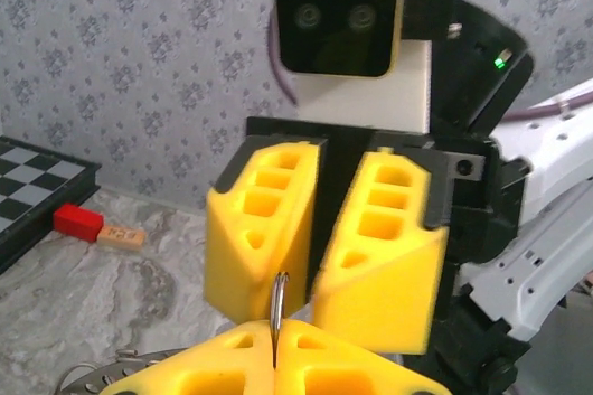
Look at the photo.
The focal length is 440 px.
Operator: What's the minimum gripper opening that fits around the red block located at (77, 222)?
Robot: The red block located at (77, 222) is approximately 4.0 centimeters in width.
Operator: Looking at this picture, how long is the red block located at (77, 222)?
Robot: Measured end to end, the red block located at (77, 222) is approximately 6.7 centimeters.
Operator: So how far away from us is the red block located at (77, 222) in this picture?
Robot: From the lens, the red block located at (77, 222) is about 59.4 centimeters away.
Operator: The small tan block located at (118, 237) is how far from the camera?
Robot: The small tan block located at (118, 237) has a depth from the camera of 60.5 centimeters.
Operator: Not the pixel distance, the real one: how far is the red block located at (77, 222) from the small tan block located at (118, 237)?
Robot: distance from the red block located at (77, 222) to the small tan block located at (118, 237) is roughly 5.7 centimeters
